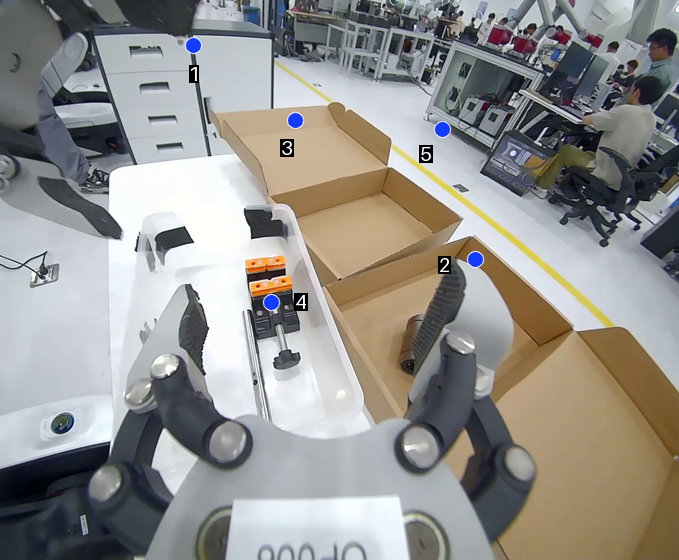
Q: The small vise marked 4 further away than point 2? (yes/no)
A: No.
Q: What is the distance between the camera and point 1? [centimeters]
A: 97.0 cm.
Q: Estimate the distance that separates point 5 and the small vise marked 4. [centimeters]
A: 365.6 cm.
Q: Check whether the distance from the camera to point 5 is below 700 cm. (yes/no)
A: Yes.
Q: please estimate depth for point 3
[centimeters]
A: 62.7 cm.
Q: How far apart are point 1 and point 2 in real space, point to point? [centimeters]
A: 129.9 cm.
